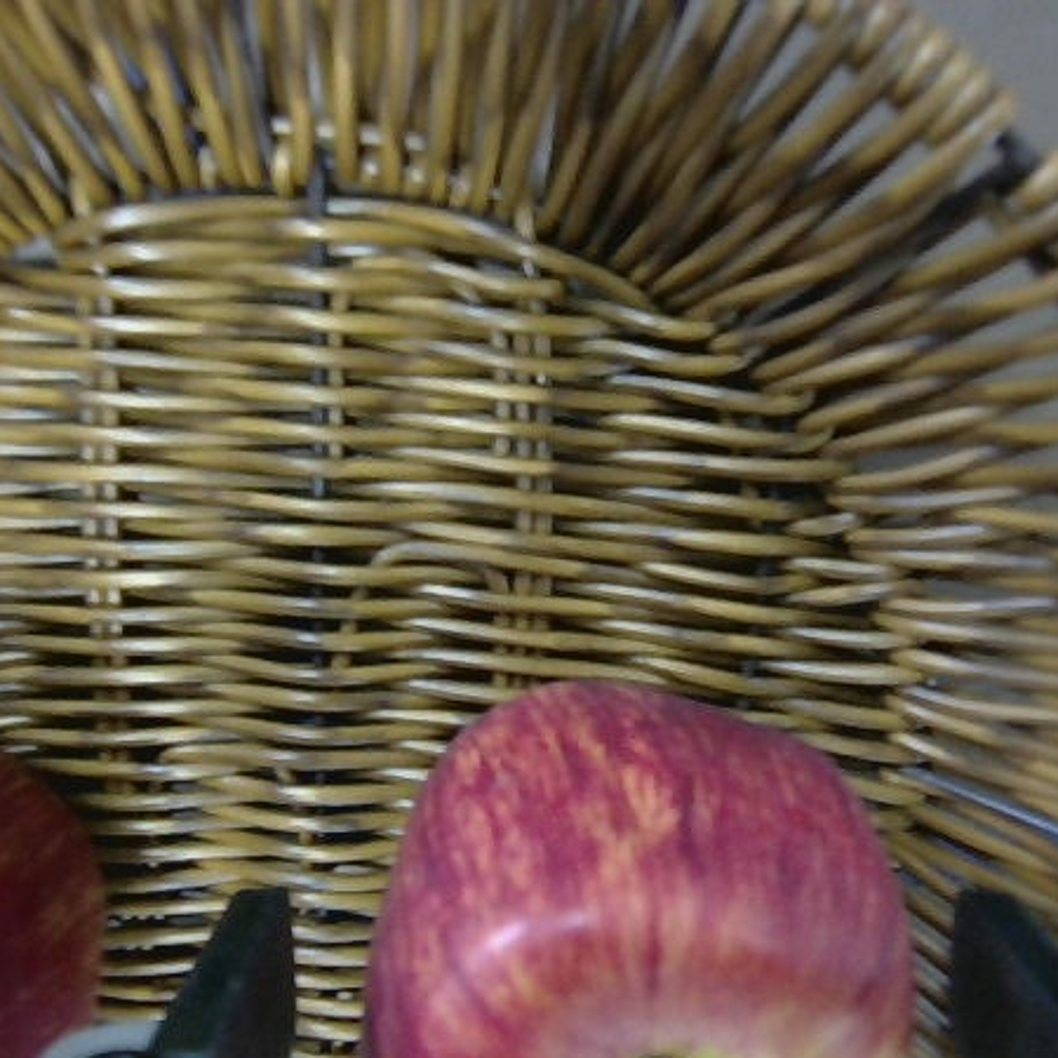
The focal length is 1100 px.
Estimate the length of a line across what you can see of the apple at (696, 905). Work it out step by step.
True span ~ 6.6 cm
Edges: (384, 905), (901, 905)
Span in the image = 901 - 384 = 517 px
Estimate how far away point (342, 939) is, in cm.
20.2
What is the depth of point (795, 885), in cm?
12.8
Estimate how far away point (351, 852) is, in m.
0.196
